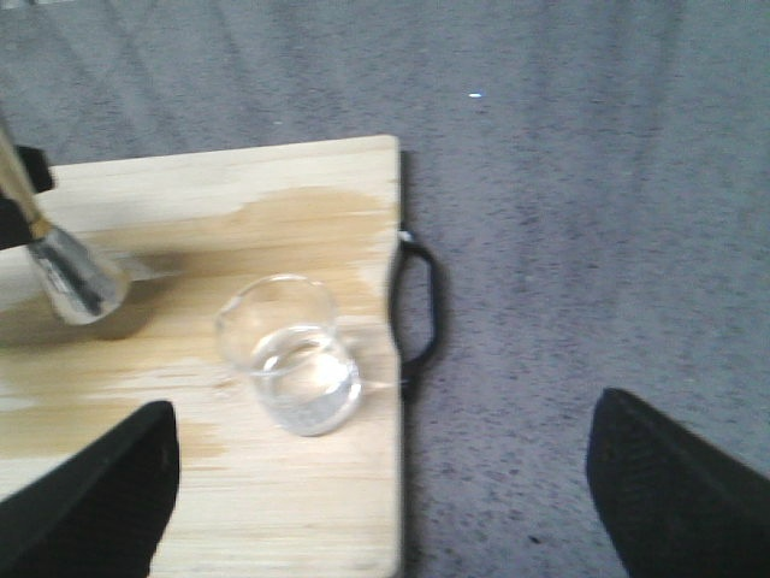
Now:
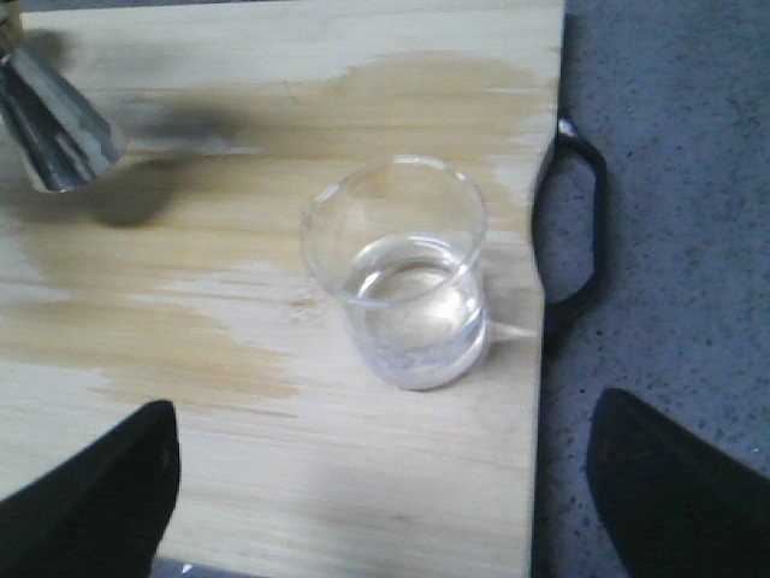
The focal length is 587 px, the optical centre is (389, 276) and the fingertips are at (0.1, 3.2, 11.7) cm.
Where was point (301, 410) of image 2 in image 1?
[230, 462]
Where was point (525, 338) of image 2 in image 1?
[386, 389]
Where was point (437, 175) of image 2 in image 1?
[302, 284]
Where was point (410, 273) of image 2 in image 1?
[300, 352]
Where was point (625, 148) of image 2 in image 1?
[450, 247]
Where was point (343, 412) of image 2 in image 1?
[261, 459]
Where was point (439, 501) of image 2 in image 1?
[335, 510]
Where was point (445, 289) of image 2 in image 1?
[322, 359]
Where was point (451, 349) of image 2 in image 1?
[333, 401]
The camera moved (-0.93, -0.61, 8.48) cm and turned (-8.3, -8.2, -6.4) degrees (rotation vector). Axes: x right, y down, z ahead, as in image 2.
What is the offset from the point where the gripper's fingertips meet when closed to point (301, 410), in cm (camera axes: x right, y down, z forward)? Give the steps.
Match in image 1: (230, 462)
Lens distortion: small
With the camera's turn undone = (230, 462) rotated by (8.3, 8.2, 6.4) degrees = (307, 355)
Shift in y = 355 - 410 = -55 px
Pixels from centre = 355 - 276 = 79 px
Depth = (focal length * move down - pixels from centre * move ahead) / shift = (587 * (-0.61) - 79 * 8.48) / (-55) = (-358.07 - 669.92) / (-55) = -1027.99 / (-55) = 18.7 cm
Right of the camera = (x - centre x) * depth / focal length = (301 - 389) * 18.7 / 587 = -2.8 cm
Down from the camera = (y - centre y) * depth / focal length = (410 - 276) * 18.7 / 587 = 4.3 cm
From the fingertips = (right, down, depth) - fingertips = (-2.8, 4.3, 18.7) - (0.1, 3.2, 11.7) = (-2.9, 1.1, 7.0) cm
Would closing now pinch that exact spot? no
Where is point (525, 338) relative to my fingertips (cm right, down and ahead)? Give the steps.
Match in image 1: (386, 389)
Lens distortion: small
With the camera's turn undone = (386, 389) rotated by (8.3, 8.2, 6.4) degrees = (462, 307)
Shift in x = 462 - 525 = -63 px
Pixels from centre = 462 - 389 = 73 px
Depth = (focal length * move right - pixels from centre * move ahead) / shift = (587 * (-0.93) - 73 * 8.48) / (-63) = (-545.91 - 619.04) / (-63) = -1164.95 / (-63) = 18.5 cm
Right of the camera = (x - centre x) * depth / focal length = (525 - 389) * 18.5 / 587 = 4.3 cm
Down from the camera = (y - centre y) * depth / focal length = (338 - 276) * 18.5 / 587 = 2.0 cm
From the fingertips = (right, down, depth) - fingertips = (4.3, 2.0, 18.5) - (0.1, 3.2, 11.7) = (4.2, -1.2, 6.8) cm
Would closing now pinch that exact spot? no
